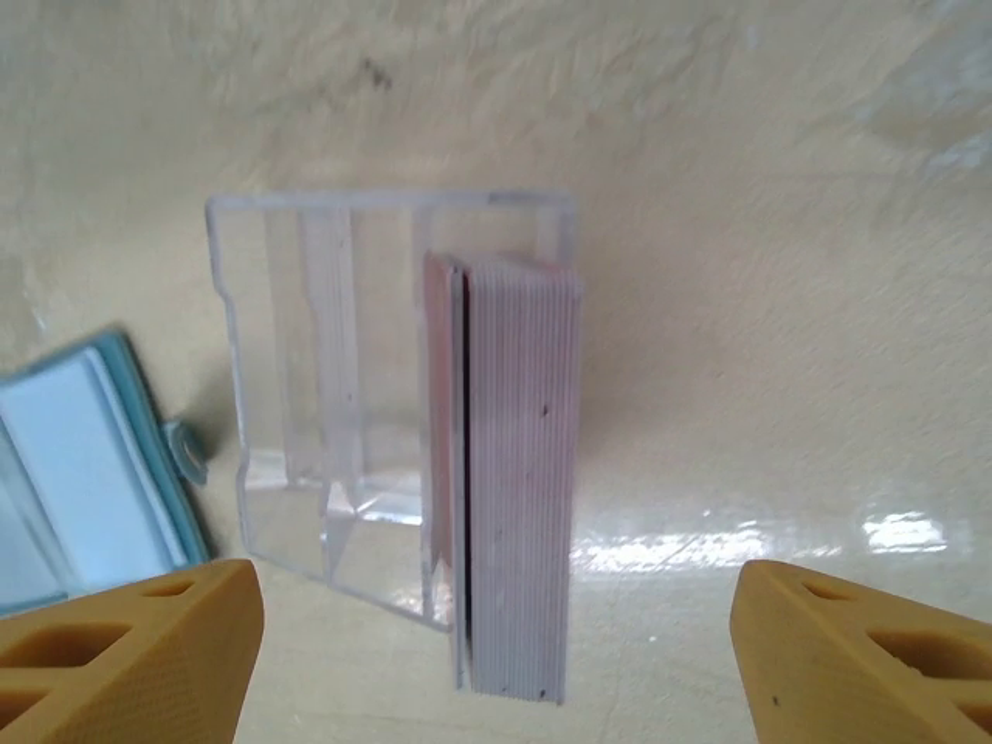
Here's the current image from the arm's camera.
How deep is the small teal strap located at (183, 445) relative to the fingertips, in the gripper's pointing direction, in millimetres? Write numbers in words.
One hundred twenty-nine millimetres

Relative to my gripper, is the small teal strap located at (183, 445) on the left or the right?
Left

